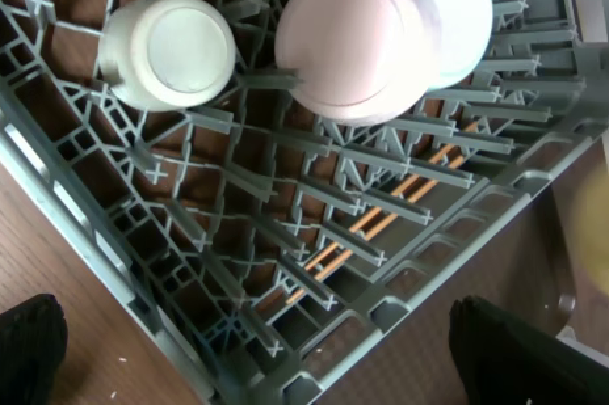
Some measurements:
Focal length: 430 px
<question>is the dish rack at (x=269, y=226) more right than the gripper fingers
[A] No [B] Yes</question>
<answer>[B]</answer>
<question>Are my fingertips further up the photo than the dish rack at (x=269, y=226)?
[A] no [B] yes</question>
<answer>[A]</answer>
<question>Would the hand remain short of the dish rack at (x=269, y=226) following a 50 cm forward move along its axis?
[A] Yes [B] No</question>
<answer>[B]</answer>
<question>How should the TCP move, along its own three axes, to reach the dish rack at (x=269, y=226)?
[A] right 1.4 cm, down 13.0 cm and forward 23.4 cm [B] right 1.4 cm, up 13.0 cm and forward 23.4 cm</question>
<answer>[A]</answer>
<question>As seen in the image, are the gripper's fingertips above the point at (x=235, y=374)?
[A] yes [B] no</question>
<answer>[A]</answer>
